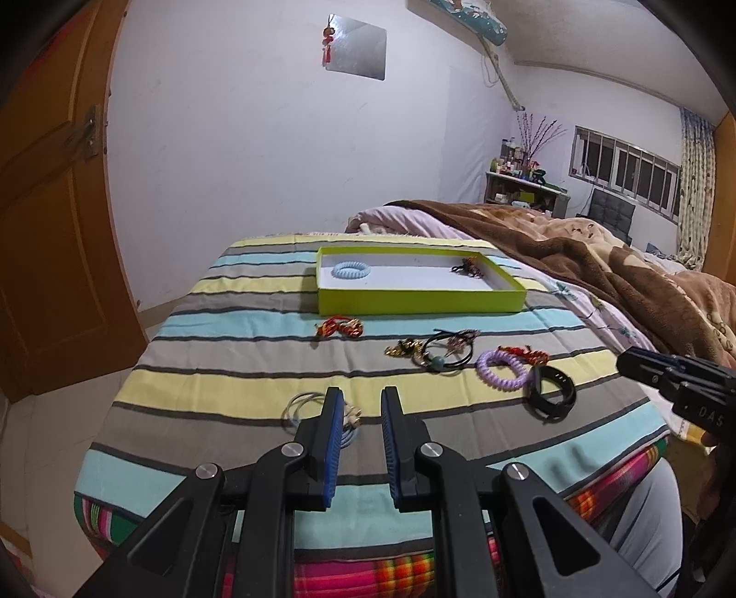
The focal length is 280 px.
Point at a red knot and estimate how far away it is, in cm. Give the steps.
Location: (339, 327)
Edge pixels: (318, 326), (363, 327)
Size in the image = √((363 − 318)² + (327 − 326)²) = 45 px
Real size ≈ 4.8 cm
Distance = focal length × real size ÷ size in the image = 280 × 4.8 ÷ 45 = 29.9 cm
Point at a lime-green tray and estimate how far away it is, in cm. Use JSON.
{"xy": [421, 300], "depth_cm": 32.4}
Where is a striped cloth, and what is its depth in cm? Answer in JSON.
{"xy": [221, 382], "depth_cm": 22.4}
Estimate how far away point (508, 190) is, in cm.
225.6
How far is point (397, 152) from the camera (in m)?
1.537
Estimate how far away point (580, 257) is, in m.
0.636
